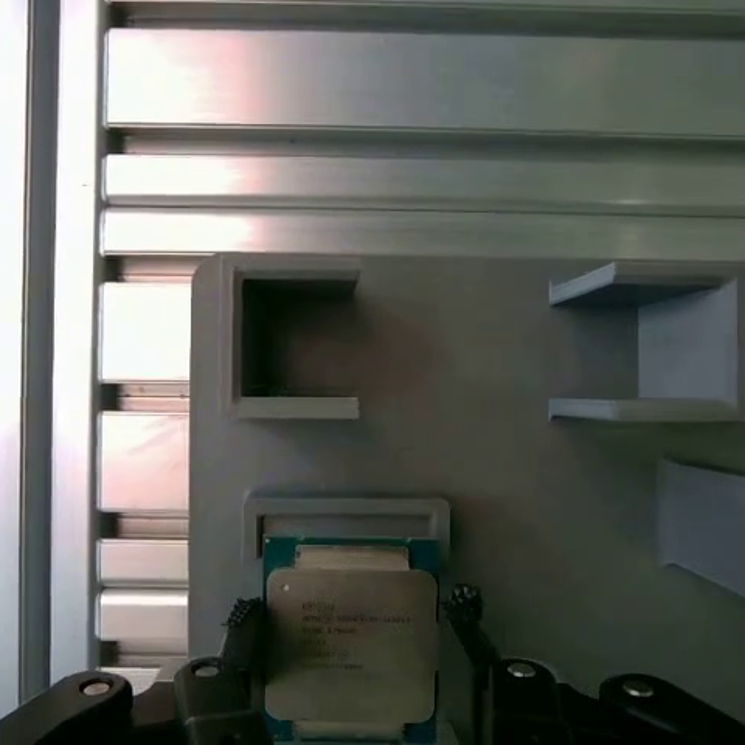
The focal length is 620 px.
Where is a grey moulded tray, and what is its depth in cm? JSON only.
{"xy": [685, 309], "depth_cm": 16.1}
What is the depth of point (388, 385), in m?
0.18
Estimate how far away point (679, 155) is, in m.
0.19
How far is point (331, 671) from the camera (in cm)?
15.3
